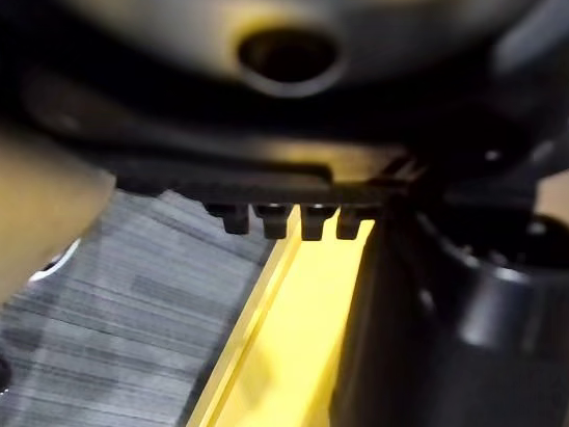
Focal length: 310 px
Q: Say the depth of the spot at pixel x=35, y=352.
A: Approximately 22.0 in
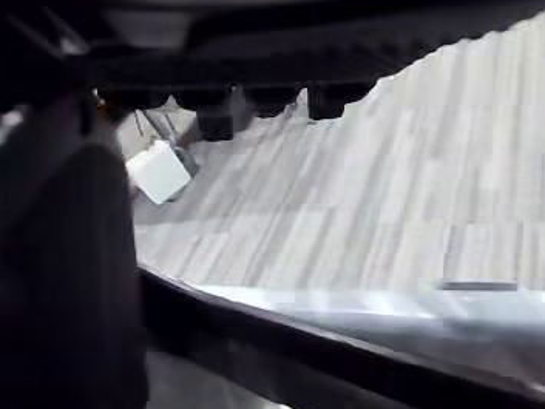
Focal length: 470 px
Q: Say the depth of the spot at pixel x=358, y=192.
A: Approximately 44.3 in
